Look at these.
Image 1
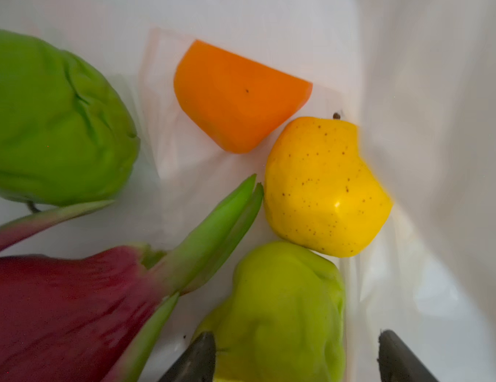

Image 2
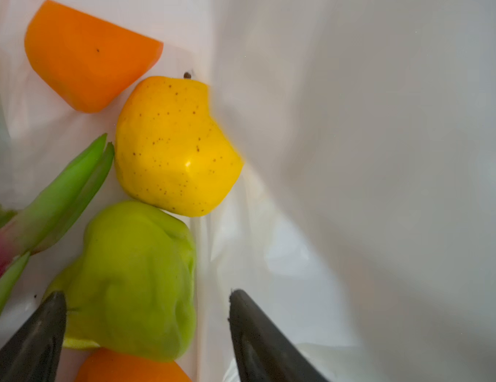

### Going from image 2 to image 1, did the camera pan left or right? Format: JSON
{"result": "left"}

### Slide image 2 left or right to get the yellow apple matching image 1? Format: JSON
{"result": "right"}

